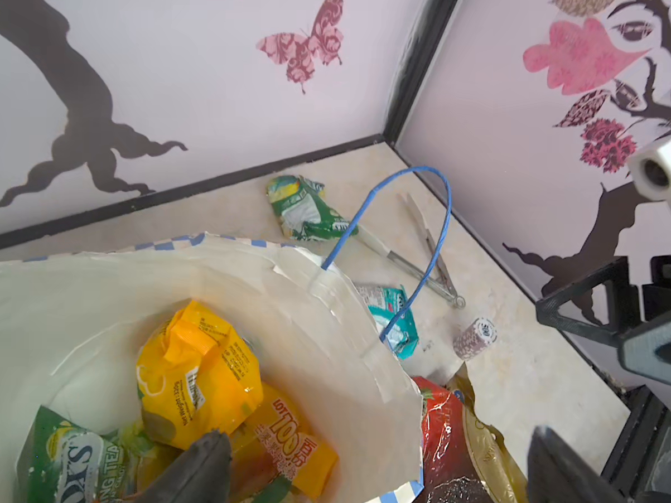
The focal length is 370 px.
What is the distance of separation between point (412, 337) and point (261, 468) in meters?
0.27

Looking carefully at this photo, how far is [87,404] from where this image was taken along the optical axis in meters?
0.43

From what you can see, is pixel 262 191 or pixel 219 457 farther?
pixel 262 191

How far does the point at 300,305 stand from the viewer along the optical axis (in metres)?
0.36

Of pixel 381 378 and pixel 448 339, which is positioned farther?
pixel 448 339

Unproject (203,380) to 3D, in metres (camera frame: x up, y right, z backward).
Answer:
(-0.120, -0.129, -0.393)

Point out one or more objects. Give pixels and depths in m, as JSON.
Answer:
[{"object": "small patterned cylinder", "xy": [476, 333], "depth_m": 0.562}]

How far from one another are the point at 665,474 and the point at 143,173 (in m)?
0.96

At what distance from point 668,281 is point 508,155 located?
0.55 m

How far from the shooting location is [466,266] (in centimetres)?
72.6

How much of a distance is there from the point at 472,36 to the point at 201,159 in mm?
570

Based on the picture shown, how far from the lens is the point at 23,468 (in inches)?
13.73

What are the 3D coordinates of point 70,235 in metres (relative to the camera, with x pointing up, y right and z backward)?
(0.022, -0.361, -0.554)

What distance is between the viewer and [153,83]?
0.54 metres

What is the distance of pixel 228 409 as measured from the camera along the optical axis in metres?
0.39

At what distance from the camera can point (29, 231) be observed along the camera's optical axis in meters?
0.55

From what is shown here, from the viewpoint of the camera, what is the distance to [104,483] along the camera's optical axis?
1.250 feet

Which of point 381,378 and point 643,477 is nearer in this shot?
point 381,378
